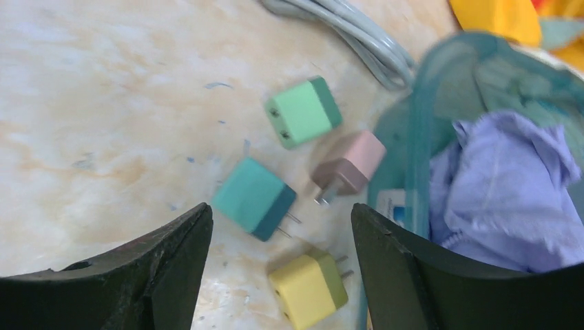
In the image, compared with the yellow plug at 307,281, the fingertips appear higher.
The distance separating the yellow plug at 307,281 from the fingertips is 80 millimetres.
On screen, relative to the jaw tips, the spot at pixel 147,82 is higher.
